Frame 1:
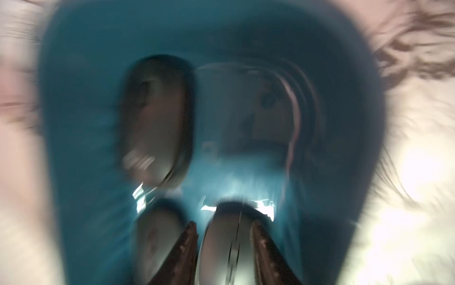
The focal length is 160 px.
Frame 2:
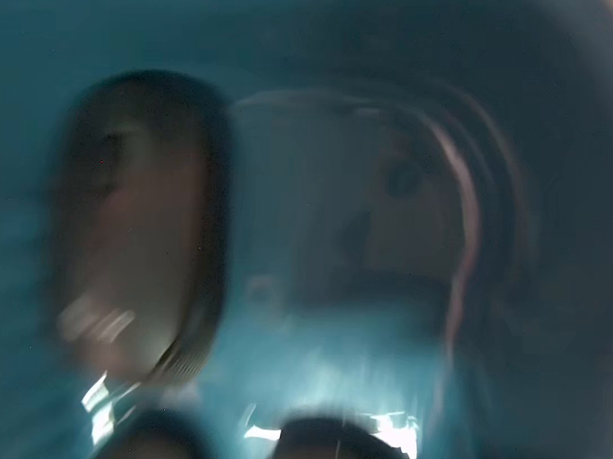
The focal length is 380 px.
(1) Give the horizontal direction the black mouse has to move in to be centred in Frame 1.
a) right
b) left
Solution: a
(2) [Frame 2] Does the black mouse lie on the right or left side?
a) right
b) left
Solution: b
